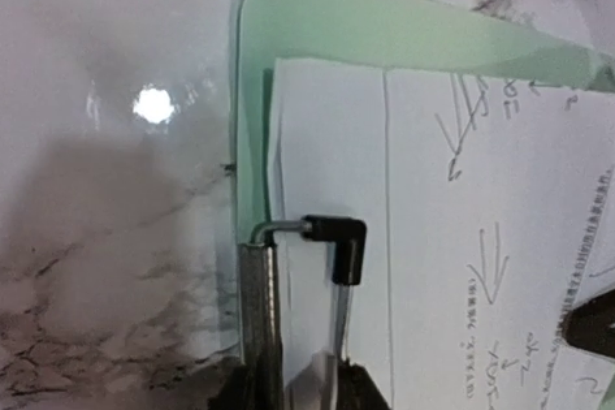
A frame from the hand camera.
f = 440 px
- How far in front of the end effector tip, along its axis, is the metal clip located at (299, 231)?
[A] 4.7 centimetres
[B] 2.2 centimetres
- B
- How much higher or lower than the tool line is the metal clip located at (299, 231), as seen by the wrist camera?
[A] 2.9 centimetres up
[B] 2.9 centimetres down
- A
